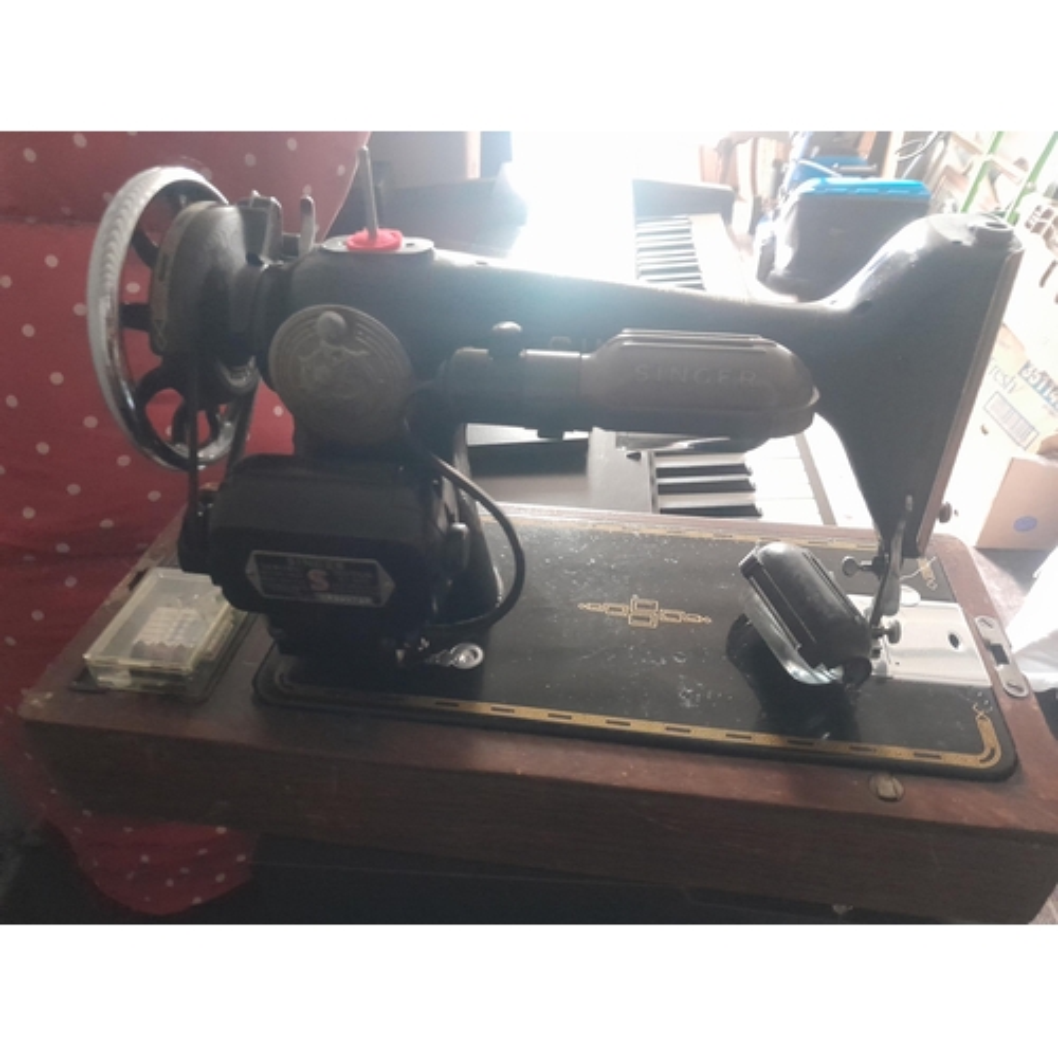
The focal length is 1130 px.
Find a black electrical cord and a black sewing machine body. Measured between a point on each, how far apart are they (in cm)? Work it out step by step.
Black electrical cord: at (491, 511), depth: about 55.2 cm
Black sewing machine body: at (546, 367), depth: about 51.9 cm
Offset in the image plane: about 7.1 cm
Depth offset = 55.2 - 51.9 = 3.3 cm
Distance = sqrt(offset in the image plane^2 + depth offset^2) = sqrt(7.1^2 + 3.3^2) = 7.8 cm
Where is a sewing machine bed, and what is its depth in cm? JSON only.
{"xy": [669, 659], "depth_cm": 59.8}
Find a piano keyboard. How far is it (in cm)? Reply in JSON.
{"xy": [703, 462], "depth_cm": 80.6}
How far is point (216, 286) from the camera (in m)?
0.527
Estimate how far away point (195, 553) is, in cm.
56.5
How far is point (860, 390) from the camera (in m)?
0.532
